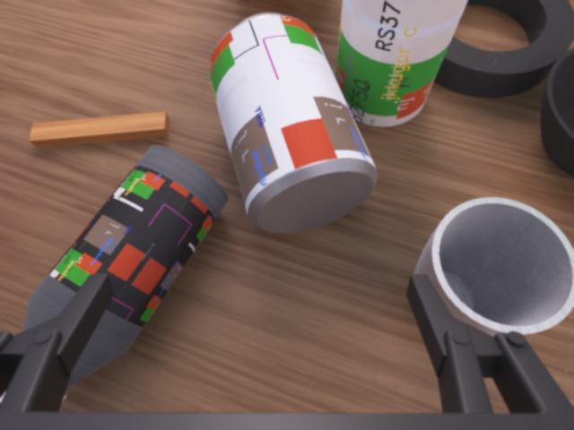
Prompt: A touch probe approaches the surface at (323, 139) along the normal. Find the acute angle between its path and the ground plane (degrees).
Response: about 77 deg

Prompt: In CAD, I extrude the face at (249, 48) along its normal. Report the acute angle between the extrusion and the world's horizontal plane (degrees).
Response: about 73 deg

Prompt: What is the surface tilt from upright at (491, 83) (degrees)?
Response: about 0 deg

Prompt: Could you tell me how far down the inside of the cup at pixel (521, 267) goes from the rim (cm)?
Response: about 7 cm

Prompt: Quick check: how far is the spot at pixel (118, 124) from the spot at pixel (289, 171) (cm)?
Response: about 16 cm

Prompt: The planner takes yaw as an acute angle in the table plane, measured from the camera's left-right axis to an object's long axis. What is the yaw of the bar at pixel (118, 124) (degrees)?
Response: about 4 deg

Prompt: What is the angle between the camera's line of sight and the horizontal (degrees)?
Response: about 66 deg

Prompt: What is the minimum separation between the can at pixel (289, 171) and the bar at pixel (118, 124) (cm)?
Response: about 4 cm

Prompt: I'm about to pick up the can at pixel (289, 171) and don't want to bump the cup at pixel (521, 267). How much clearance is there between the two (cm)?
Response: about 4 cm

